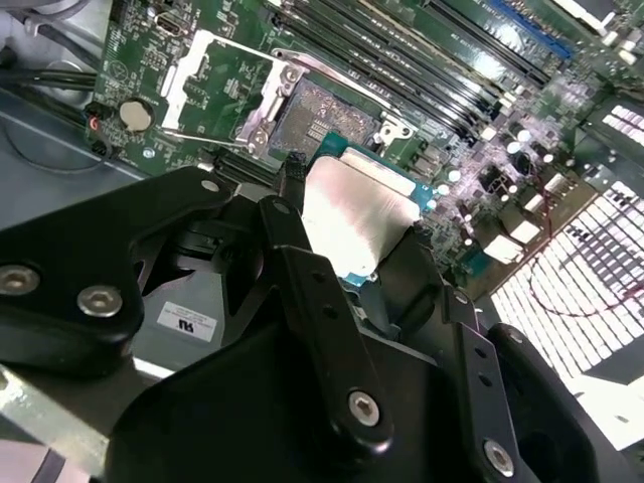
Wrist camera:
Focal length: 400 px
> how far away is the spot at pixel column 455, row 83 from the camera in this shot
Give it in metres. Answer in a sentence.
Its depth is about 0.243 m.
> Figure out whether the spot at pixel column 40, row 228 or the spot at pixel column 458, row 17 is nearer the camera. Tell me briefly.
The spot at pixel column 40, row 228, I think.
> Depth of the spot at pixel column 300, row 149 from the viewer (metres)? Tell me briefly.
Around 0.271 m.
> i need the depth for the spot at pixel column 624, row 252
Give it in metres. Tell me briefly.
0.215 m or so.
